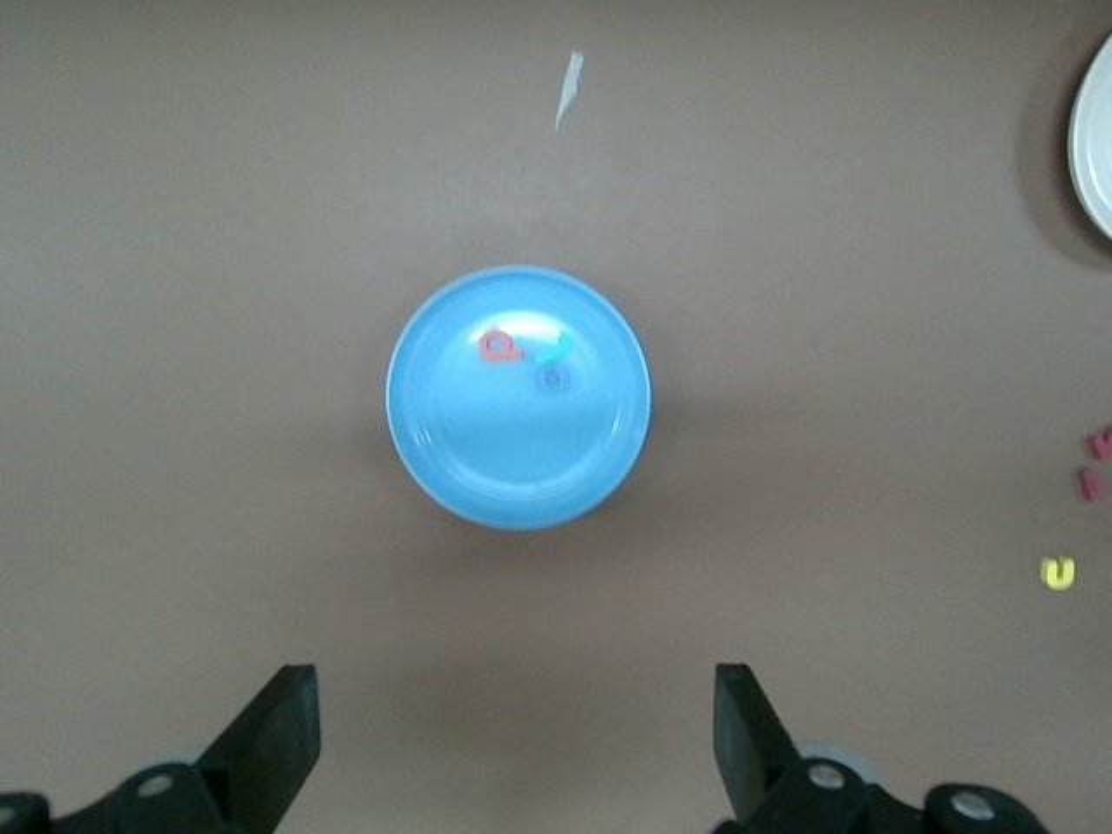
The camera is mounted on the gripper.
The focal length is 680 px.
Measured side to side, is the blue plate larger than 9 cm? Yes or no? Answer: Yes.
What's the distance to the blue plate from the camera position? Answer: 53.0 cm.
